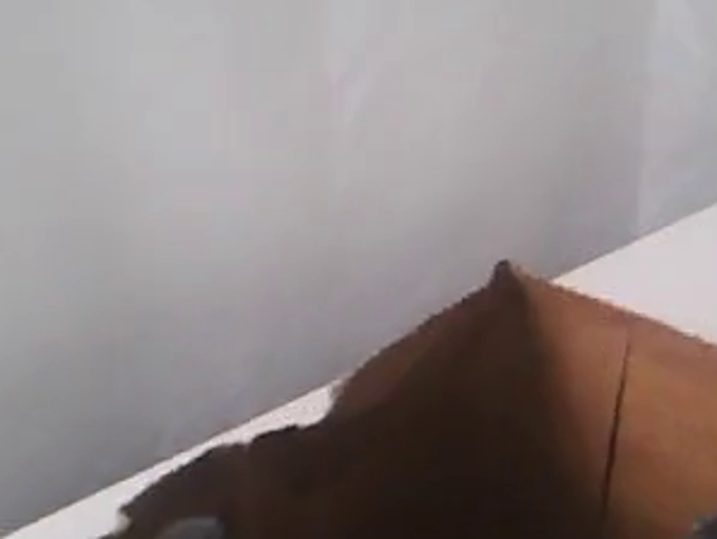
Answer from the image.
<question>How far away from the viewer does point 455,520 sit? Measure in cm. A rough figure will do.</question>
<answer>Its depth is about 26 centimeters.</answer>
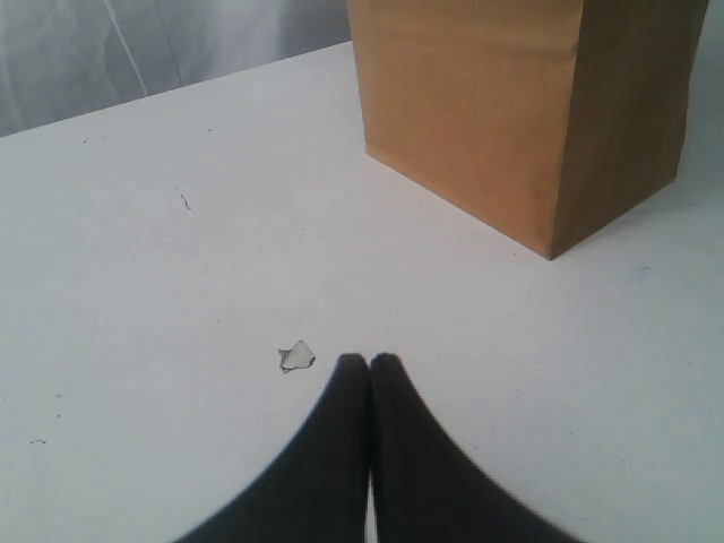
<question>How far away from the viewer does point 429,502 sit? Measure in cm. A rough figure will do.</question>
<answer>Its depth is about 7 centimeters.</answer>
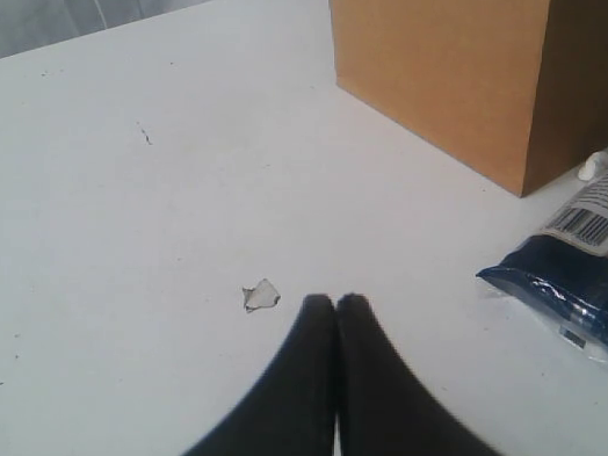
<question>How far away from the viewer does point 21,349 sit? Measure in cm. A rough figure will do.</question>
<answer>Its depth is about 32 centimeters.</answer>
